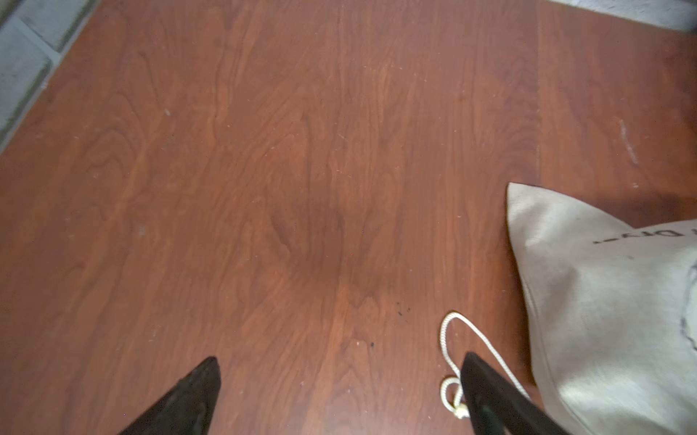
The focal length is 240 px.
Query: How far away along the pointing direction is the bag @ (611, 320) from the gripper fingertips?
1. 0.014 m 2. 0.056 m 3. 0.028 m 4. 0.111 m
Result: 2.
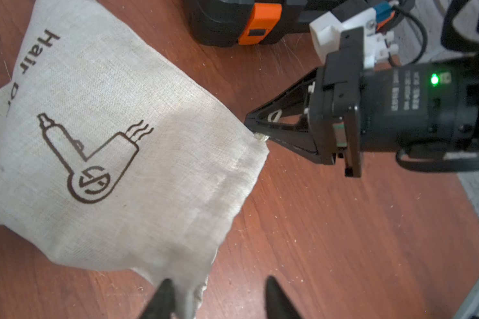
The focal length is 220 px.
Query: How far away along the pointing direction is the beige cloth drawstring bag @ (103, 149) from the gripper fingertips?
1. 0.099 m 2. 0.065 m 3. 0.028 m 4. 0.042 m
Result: 1.
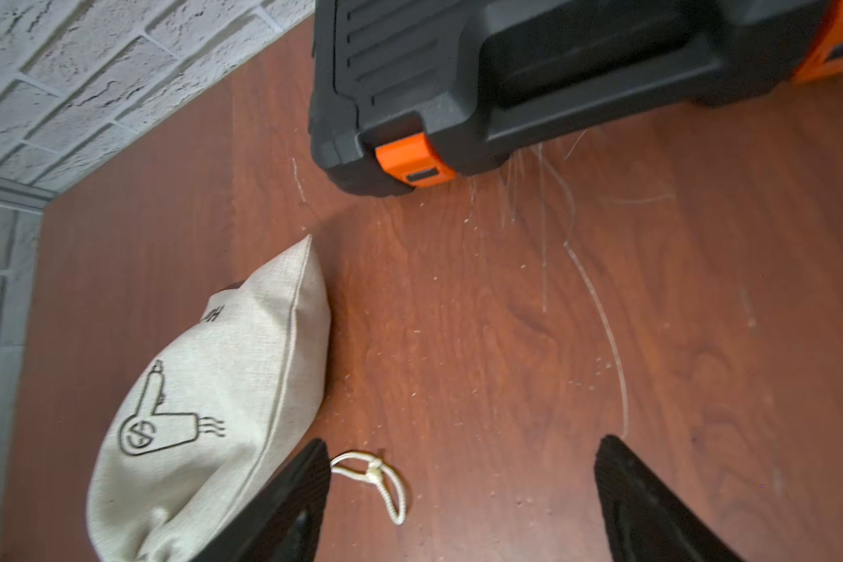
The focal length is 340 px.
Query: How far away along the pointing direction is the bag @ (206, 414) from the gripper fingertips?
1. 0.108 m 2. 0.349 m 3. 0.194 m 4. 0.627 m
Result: 1.
